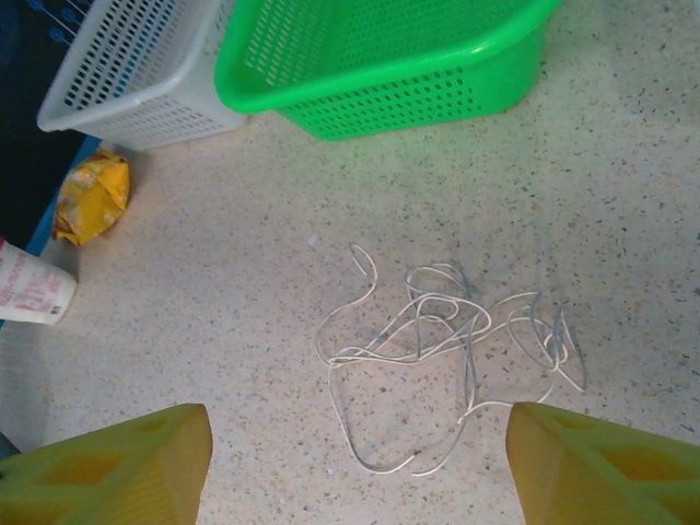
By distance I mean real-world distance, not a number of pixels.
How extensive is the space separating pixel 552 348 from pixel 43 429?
19.25 inches

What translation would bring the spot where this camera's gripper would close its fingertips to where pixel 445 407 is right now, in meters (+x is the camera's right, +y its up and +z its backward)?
(0.055, -0.049, -0.162)

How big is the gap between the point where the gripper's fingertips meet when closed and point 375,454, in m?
0.190

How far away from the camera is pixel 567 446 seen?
0.069 meters

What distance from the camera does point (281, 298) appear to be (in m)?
0.348

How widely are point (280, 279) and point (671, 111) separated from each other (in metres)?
0.291

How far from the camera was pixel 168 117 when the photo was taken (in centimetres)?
43.0

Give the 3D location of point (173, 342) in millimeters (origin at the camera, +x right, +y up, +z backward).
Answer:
(-163, -70, -390)

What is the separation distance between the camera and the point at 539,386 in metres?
0.235

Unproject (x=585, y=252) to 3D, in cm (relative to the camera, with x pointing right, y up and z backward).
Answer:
(13.7, 0.9, -25.0)

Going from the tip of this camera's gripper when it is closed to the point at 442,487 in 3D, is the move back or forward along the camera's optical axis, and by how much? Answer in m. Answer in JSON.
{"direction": "forward", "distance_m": 0.147}

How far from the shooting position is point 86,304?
484 millimetres

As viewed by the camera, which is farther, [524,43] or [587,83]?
[587,83]

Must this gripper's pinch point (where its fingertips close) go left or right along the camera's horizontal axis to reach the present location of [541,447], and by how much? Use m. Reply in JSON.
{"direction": "right", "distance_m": 0.033}

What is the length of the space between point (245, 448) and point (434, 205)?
225 millimetres

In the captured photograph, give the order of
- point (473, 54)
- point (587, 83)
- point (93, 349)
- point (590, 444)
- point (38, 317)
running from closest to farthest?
point (590, 444)
point (473, 54)
point (587, 83)
point (93, 349)
point (38, 317)

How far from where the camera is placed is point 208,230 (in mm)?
427

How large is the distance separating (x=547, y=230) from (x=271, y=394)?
0.728 ft

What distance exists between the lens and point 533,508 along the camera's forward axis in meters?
0.082

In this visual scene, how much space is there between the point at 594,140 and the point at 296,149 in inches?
9.85

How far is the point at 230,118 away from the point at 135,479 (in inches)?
16.76

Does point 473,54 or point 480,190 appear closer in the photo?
point 473,54

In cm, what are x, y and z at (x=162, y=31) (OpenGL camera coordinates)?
(-26.3, 32.7, -58.9)

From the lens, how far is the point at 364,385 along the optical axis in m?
0.285

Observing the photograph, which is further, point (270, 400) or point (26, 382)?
point (26, 382)

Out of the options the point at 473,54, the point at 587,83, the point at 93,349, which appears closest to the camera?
the point at 473,54

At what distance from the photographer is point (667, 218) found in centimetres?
23.5
